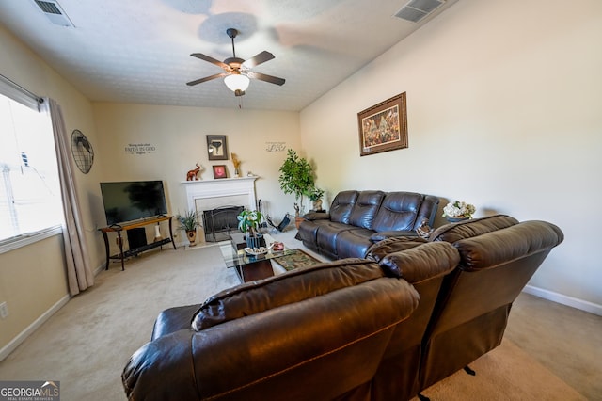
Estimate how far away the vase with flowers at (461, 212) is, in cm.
233.0
